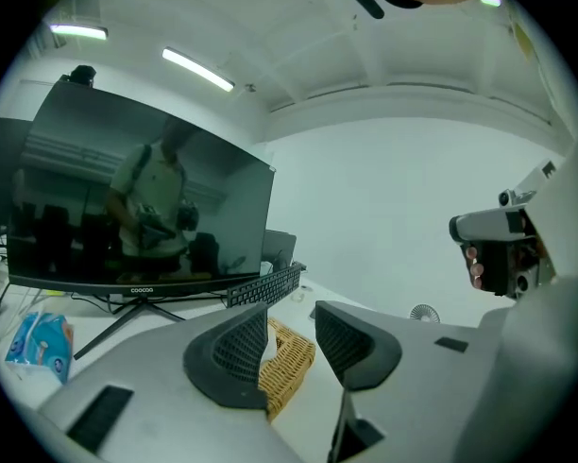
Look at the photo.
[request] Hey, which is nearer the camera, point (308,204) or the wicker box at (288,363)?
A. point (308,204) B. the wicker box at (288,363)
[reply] B
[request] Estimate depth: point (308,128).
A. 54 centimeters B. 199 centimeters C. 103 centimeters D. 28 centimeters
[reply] B
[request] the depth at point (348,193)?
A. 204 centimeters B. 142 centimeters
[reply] B
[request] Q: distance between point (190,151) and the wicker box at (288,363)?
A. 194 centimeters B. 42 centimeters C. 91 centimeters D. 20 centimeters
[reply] B
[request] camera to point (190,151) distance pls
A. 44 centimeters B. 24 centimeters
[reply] B
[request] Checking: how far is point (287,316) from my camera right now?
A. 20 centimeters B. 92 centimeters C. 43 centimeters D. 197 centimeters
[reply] C
